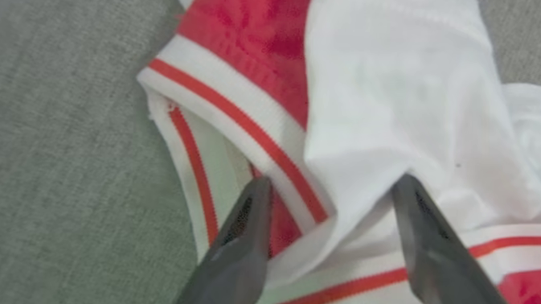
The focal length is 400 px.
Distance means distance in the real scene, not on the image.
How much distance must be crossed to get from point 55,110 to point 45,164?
0.060 ft

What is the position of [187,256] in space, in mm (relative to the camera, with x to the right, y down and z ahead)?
(-30, 38, 153)

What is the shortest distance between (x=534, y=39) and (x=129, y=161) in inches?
7.81

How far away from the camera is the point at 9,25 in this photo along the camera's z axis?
143 mm

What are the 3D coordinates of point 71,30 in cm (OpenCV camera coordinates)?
(-6.8, -4.2, 14.5)

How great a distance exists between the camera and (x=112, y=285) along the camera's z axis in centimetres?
15.1

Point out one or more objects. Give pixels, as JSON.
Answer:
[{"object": "garment", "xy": [386, 73]}]

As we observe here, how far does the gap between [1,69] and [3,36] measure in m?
0.011

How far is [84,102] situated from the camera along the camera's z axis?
14.7 cm

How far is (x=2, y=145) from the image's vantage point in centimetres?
14.4

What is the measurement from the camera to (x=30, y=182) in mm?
146

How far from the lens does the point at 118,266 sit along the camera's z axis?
0.494ft

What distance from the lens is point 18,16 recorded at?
14.3 centimetres

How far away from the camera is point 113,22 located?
5.80 inches
